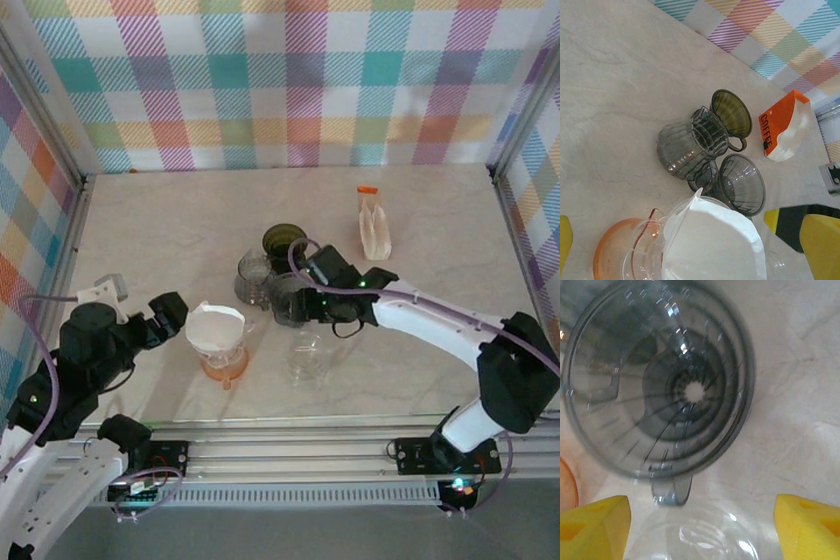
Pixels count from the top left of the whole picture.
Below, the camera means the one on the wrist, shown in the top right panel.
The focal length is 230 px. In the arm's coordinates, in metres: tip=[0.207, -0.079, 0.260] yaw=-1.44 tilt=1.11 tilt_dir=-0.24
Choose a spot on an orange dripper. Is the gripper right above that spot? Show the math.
Orange dripper: pixel (626, 256)
Where the gripper would land: (562, 258)
Gap right in the image ≈ 0.078 m
Gap up in the image ≈ 0.005 m
Image right, in the arm's axes = (cos(yaw), sin(yaw)) = (cos(-1.44), sin(-1.44)) = (0.130, -0.991)
Image up, in the arm's axes = (-sin(yaw), cos(yaw)) = (0.991, 0.130)
Move = gap right * image right + gap up * image up = 0.078 * (0.130, -0.991) + 0.005 * (0.991, 0.130) = (0.015, -0.077) m
Goal = tip + move = (0.207, -0.079) + (0.015, -0.077) = (0.222, -0.156) m
Length of the move = sqrt(0.015^2 + (-0.077)^2) = 0.078 m
Lined up (within 0.02 m)? 0.078 >= 0.02, so no
